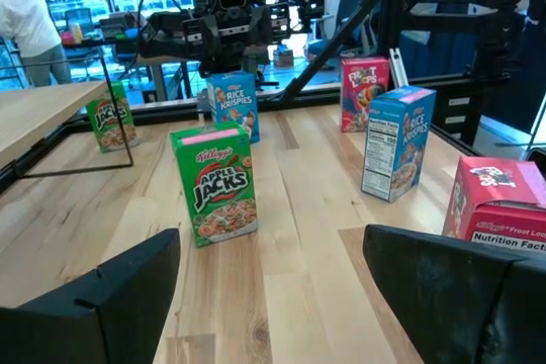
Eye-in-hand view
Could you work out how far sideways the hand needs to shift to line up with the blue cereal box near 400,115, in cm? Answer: 15.9cm to the right
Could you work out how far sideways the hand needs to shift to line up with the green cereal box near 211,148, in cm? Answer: 3.8cm to the left
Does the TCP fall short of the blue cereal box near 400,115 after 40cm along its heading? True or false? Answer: False
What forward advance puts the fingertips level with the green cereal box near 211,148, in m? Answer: 0.209m
